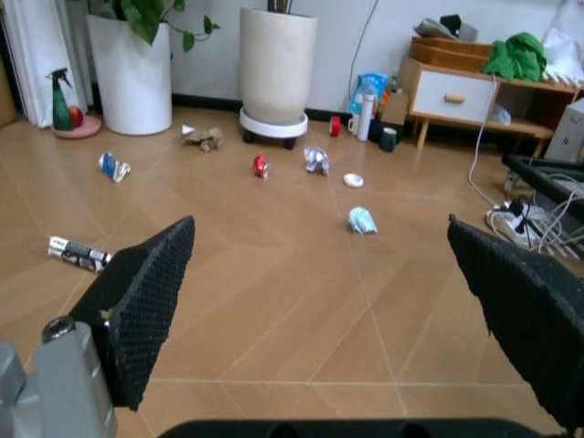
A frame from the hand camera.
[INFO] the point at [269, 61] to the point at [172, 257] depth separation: 131.8 centimetres
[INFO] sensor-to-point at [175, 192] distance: 116.3 centimetres
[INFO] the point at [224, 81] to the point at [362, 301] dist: 153.7 centimetres
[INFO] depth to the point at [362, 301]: 85.2 centimetres
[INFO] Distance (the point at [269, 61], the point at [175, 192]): 66.1 centimetres
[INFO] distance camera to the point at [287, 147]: 162.2 centimetres
